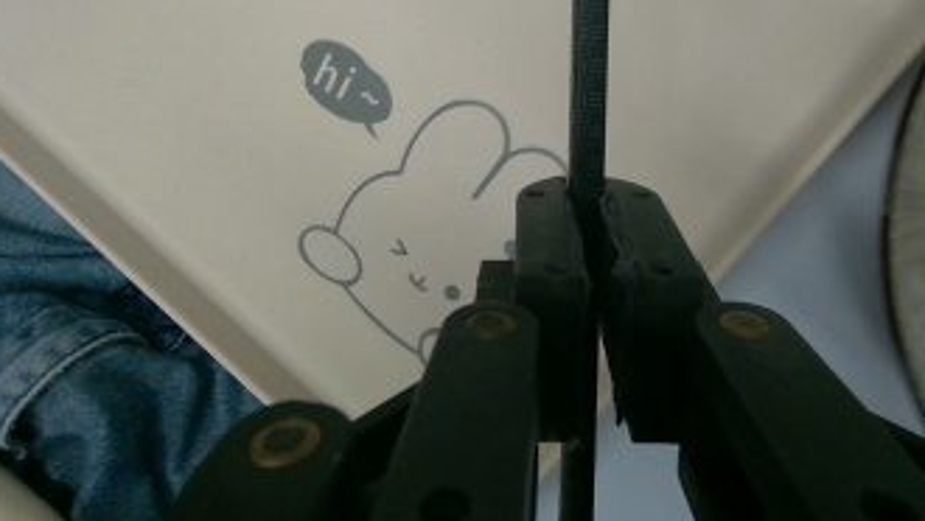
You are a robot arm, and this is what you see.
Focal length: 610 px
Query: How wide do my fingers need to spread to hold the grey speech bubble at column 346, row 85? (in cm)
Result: 1.8 centimeters
